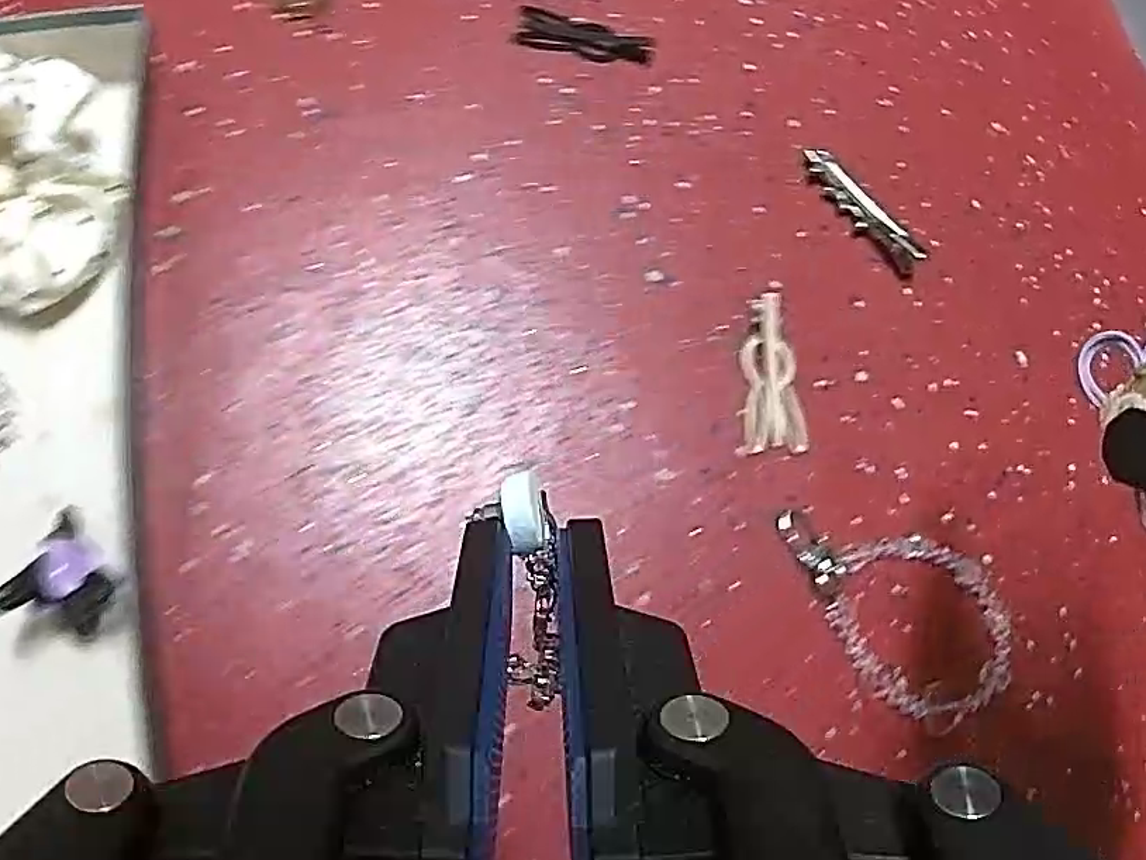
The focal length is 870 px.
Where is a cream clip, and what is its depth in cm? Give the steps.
Location: (770, 376)
Edge pixels: (772, 290), (774, 449)
Apparent span = sqrt((774 - 772)^2 + (449 - 290)^2) = 159 px
Real span: about 5.5 cm
Distance from the camera = focal length * real span / apparent span = 870 * 5.5 / 159 = 30.1 cm
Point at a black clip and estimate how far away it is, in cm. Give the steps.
Location: (583, 41)
Edge pixels: (518, 23), (651, 59)
Apparent span = sqrt((651 - 518)^2 + (59 - 23)^2) = 138 px
Real span: about 5.5 cm
Distance from the camera = focal length * real span / apparent span = 870 * 5.5 / 138 = 34.7 cm
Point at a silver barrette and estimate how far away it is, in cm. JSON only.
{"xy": [865, 213], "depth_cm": 32.0}
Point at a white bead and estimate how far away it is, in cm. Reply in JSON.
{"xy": [523, 494], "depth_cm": 12.8}
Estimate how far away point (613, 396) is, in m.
0.276
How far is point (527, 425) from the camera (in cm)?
26.6
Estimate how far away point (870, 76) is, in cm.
36.2
